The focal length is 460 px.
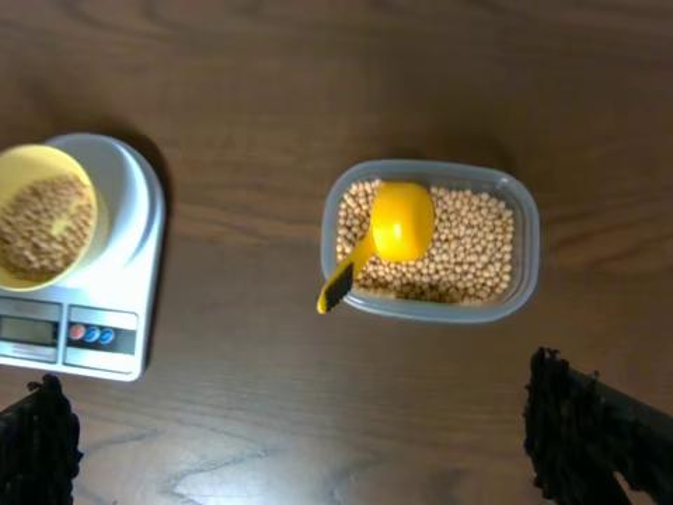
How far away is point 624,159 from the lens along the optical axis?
1.447 feet

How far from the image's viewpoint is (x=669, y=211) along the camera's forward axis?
0.435 metres

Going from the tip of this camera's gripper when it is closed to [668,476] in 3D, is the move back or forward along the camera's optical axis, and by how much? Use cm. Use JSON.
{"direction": "back", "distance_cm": 3.0}

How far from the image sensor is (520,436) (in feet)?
0.298

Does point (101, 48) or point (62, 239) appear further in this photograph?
point (101, 48)

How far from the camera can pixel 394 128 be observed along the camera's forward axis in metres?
0.441

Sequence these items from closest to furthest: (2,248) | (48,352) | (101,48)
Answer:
(2,248) < (48,352) < (101,48)

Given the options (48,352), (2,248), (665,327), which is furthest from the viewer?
(665,327)

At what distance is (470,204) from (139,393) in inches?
13.16

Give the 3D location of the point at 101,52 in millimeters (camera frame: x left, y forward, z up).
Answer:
(246, 449, 210)

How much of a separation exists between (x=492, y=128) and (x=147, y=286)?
0.351 metres

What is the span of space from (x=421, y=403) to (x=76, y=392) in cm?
31.5

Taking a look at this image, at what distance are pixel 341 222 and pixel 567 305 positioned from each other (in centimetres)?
21.6

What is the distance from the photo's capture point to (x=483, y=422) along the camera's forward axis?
15.89 inches

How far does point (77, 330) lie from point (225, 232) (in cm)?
16.1

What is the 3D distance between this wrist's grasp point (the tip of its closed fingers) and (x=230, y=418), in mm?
337

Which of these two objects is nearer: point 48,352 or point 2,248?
point 2,248

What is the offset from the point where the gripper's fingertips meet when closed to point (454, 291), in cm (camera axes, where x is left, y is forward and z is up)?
(-10.3, 27.9, 0.4)

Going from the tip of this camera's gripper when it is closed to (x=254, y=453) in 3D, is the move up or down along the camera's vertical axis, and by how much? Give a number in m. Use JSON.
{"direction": "down", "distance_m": 0.143}

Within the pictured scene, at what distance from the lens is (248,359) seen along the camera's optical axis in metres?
0.407

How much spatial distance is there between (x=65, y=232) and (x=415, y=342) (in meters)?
0.324

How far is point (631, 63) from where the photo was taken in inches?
17.92

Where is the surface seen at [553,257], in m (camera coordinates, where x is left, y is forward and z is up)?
(-0.191, 0.426, -0.004)

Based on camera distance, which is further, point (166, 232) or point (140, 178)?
point (166, 232)

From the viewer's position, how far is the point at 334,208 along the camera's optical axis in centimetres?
35.7

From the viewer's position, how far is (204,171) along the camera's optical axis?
0.432 meters

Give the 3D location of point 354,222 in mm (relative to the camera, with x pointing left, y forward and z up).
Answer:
(-13, 364, 24)
